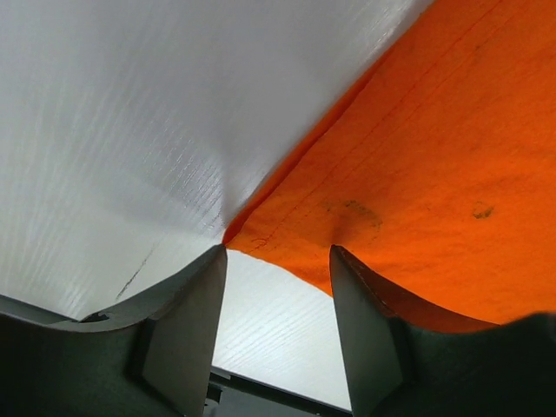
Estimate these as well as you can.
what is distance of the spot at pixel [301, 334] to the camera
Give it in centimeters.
About 21.9 cm.
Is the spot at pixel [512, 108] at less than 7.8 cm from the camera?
No.
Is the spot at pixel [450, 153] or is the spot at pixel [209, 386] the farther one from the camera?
The spot at pixel [209, 386].
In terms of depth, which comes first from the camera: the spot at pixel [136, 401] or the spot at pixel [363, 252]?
The spot at pixel [136, 401].
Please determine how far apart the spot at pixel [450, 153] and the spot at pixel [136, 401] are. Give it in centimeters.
About 11.8 cm.
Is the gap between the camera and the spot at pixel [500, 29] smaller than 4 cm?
No.
